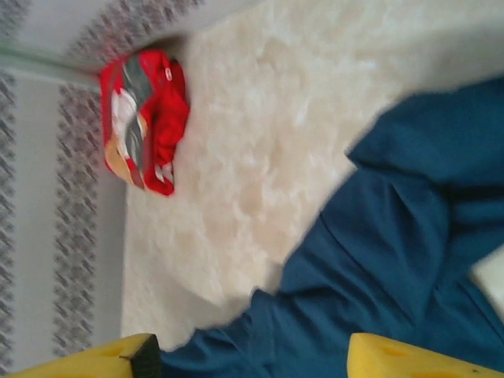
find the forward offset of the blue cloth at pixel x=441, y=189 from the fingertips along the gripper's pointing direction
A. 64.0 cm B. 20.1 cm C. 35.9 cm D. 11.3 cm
D
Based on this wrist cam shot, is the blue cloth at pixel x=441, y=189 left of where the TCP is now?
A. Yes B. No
B
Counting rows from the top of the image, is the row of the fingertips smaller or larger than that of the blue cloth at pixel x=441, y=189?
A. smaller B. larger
B
